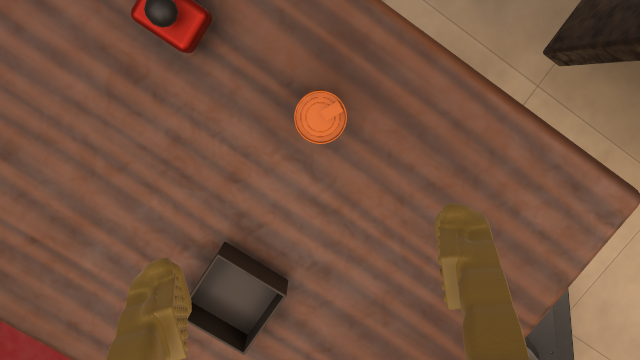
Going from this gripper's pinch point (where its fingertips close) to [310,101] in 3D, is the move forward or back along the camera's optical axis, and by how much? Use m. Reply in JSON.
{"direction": "forward", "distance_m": 0.334}

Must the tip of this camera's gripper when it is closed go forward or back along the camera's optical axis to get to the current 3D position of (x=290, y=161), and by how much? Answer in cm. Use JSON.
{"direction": "forward", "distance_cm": 43.1}

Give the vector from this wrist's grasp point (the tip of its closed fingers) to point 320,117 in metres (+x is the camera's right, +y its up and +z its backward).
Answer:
(0.004, 0.104, -0.339)

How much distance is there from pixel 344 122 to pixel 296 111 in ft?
0.189

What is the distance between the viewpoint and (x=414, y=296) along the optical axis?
649mm

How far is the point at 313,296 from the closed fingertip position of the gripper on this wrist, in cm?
49.7

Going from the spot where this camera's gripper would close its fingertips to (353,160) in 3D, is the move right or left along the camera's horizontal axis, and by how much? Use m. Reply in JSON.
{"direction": "right", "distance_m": 0.050}

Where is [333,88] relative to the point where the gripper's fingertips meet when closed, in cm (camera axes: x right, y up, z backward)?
(2.2, 15.4, -41.1)

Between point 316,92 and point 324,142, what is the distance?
0.058m

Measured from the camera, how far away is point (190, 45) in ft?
1.725

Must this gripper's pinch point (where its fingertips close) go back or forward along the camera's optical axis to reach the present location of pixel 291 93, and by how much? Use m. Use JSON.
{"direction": "forward", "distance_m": 0.412}

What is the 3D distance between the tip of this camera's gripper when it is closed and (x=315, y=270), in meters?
0.478

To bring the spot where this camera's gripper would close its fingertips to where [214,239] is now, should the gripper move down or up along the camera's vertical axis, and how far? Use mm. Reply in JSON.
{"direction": "down", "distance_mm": 54}

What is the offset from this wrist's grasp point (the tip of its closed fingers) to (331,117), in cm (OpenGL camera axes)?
(1.7, 10.4, -33.7)

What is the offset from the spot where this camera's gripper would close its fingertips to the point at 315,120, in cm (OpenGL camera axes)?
(-0.2, 10.1, -33.9)

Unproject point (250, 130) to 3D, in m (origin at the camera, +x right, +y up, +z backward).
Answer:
(-0.095, 0.067, -0.592)

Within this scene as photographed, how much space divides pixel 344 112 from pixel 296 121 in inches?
2.25

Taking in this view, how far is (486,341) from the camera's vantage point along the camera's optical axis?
90mm

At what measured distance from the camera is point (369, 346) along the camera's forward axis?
66.6 centimetres

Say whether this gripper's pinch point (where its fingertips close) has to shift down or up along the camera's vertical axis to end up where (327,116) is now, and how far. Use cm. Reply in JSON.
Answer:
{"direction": "up", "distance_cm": 10.5}
